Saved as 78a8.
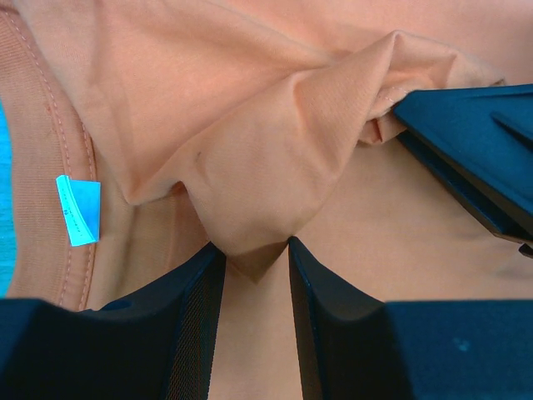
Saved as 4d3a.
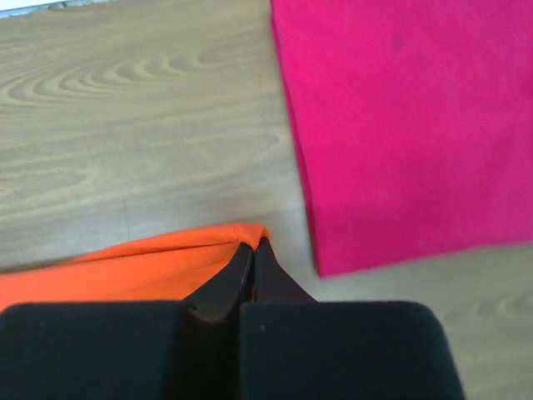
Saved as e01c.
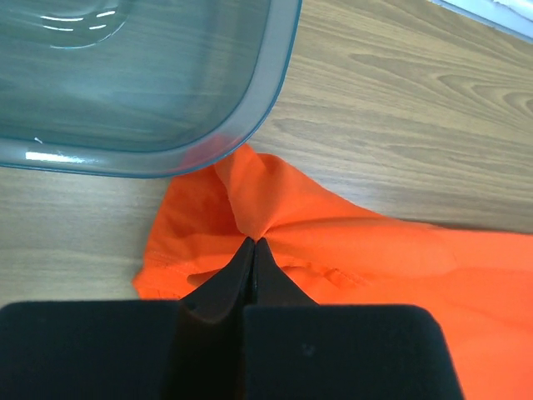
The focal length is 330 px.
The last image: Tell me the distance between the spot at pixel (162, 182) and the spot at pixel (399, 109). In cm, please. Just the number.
21.8
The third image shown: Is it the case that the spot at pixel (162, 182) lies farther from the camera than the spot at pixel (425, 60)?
No
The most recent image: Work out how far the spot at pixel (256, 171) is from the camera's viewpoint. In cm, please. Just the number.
21.6
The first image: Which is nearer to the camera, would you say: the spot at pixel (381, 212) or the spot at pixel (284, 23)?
spot at pixel (284, 23)
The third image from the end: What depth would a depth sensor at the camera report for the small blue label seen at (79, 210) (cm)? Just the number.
12.7
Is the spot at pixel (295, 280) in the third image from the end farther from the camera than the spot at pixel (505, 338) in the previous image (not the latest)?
No
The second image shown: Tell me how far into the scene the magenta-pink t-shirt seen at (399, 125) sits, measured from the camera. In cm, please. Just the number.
23.0
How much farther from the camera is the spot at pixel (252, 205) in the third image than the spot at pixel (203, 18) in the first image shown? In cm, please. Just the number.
8.1
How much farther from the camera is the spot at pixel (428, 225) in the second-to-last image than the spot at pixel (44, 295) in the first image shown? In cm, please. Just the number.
8.8
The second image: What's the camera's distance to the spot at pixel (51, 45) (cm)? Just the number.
25.9
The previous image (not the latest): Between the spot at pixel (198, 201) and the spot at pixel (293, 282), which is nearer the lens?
spot at pixel (293, 282)
